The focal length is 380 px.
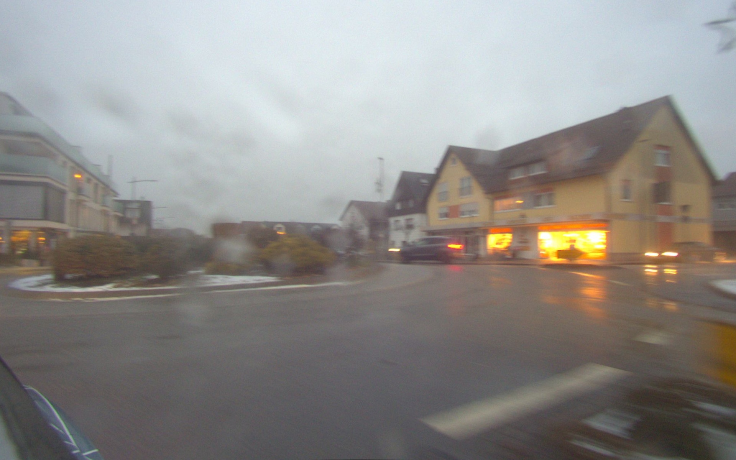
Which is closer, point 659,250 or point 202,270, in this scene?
point 202,270

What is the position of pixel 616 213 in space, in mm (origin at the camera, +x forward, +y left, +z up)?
(26169, -17413, 1021)

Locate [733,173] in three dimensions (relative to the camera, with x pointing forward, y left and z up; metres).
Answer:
(46.18, -44.80, 6.53)

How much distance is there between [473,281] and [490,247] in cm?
2634

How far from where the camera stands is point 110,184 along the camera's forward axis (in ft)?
168

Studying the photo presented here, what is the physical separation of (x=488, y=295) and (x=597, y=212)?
21167 millimetres

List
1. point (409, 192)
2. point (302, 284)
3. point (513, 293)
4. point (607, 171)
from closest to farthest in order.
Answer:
point (513, 293) < point (302, 284) < point (607, 171) < point (409, 192)

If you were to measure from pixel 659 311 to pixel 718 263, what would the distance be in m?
18.0

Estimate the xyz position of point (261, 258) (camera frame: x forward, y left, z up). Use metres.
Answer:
(11.98, 3.16, -0.92)

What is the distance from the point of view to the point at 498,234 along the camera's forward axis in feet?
119

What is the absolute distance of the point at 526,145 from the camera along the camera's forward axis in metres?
39.9

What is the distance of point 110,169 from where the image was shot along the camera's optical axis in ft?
168

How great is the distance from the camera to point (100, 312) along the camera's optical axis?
7.70 meters

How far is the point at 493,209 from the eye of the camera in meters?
36.9

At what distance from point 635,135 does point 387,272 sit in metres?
23.8

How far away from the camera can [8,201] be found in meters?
27.0

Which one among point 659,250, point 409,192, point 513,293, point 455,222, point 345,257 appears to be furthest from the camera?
point 409,192

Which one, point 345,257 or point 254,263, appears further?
point 345,257

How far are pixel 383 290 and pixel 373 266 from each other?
5.44 meters

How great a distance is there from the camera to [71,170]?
36655mm

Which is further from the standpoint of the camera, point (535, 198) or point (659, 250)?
point (535, 198)

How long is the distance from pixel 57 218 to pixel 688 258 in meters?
43.0

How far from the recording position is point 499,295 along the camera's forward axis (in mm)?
9399
